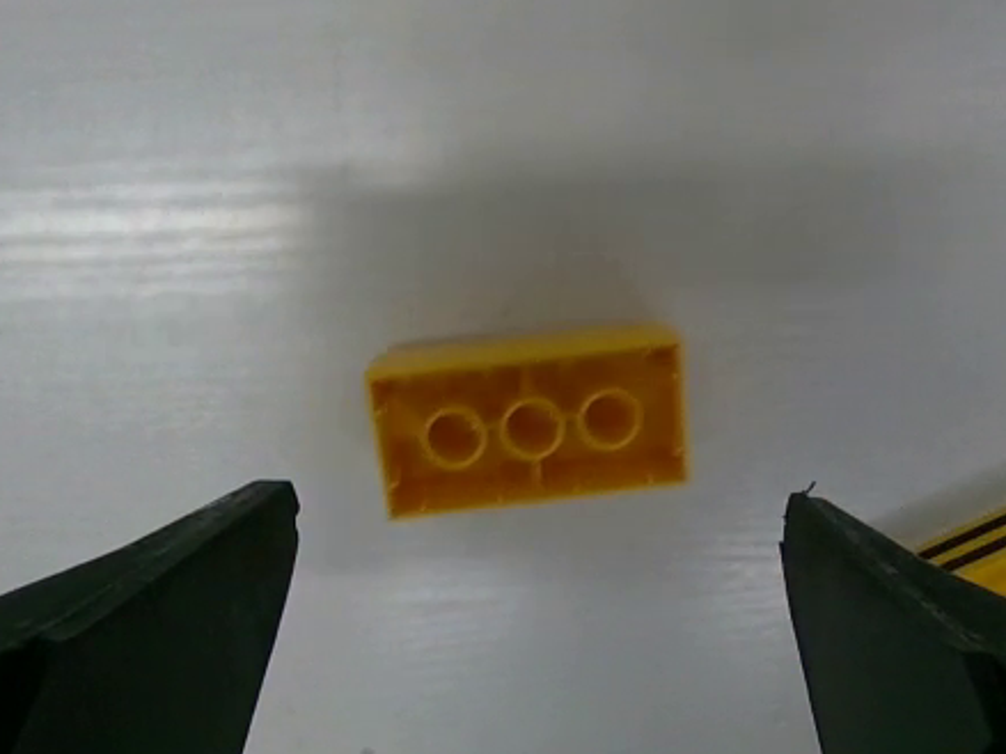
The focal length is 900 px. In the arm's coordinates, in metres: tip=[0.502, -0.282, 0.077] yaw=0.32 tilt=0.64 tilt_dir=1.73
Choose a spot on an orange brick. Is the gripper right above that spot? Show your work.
Orange brick: at (525, 425)
Going straight down, the gripper lands at: (521, 445)
Offset right in the picture ≈ 0.001 m
Offset up in the picture ≈ 0.003 m
Picture right, in the arm's axes = (cos(yaw), sin(yaw)) = (cos(0.32), sin(0.32)) = (0.949, 0.315)
Picture up, in the arm's axes = (-sin(yaw), cos(yaw)) = (-0.315, 0.949)
Move = offset right · picture right + offset up · picture up = 0.001 · (0.949, 0.315) + 0.003 · (-0.315, 0.949) = (0.000, 0.003) m
Goal = tip + move = (0.502, -0.282) + (0.000, 0.003) = (0.502, -0.279) m
Distance to move = √(0.000² + 0.003²) = 0.003 m
Lined up (within 0.02 m)? 0.003 < 0.02, so yes
